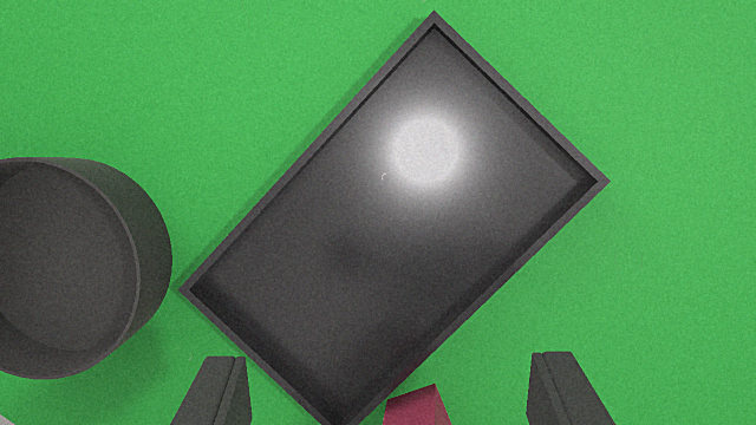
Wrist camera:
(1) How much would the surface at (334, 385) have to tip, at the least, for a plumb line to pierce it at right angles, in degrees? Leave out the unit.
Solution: 0
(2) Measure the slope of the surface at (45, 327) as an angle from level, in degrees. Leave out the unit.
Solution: 0
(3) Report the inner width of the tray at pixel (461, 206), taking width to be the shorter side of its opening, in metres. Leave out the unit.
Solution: 0.08
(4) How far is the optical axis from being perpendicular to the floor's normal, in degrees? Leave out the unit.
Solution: 81
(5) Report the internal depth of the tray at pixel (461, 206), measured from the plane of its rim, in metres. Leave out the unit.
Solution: 0.01
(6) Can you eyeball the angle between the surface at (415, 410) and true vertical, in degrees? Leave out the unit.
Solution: 0
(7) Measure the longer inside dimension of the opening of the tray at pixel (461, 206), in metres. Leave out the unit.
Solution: 0.14
